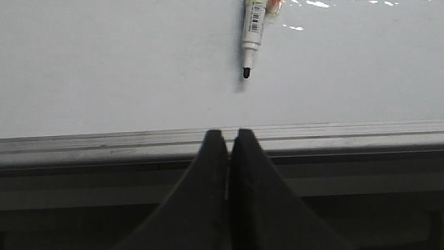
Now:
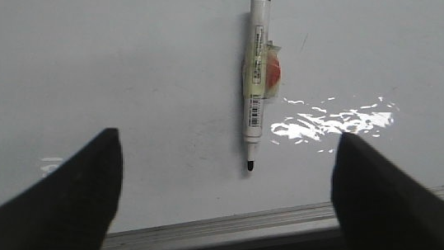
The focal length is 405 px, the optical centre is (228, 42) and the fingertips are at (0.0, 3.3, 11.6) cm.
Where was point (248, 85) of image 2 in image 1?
out of view
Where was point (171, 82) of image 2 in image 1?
out of view
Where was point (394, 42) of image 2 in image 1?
out of view
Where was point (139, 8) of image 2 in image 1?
out of view
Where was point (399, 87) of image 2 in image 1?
[400, 20]
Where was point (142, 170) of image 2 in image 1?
[134, 74]
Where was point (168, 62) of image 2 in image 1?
out of view
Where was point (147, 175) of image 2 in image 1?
[139, 80]
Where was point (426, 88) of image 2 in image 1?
[428, 23]
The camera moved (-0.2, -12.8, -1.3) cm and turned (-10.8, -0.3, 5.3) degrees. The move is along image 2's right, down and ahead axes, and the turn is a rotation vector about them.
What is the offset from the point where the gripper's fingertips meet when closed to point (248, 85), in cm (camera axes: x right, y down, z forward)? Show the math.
Match in image 1: out of view, so can't triangulate
Depth by eye ≈ 30.9 cm
Right of the camera = (x - centre x) × depth / focal length = (248 - 228) × 30.9 / 405 = 1.5 cm
Down from the camera = (y - centre y) × depth / focal length = (85 - 42) × 30.9 / 405 = 3.3 cm
From the fingertips = (right, down, depth) - fingertips = (1.5, 3.3, 30.9) - (0.0, 3.3, 11.6) = (1.5, 0.0, 19.3) cm
If I closed now, would that point be between the fingertips? no
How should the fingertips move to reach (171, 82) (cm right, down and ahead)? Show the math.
Match in image 1: out of view, so can't triangulate
Depth by eye ≈ 33.1 cm
Right of the camera = (x - centre x) × depth / focal length = (171 - 228) × 33.1 / 405 = -4.7 cm
Down from the camera = (y - centre y) × depth / focal length = (82 - 42) × 33.1 / 405 = 3.3 cm
From the fingertips = (right, down, depth) - fingertips = (-4.7, 3.3, 33.1) - (0.0, 3.3, 11.6) = (-4.7, 0.0, 21.5) cm
If I closed now, would that point be between the fingertips? no
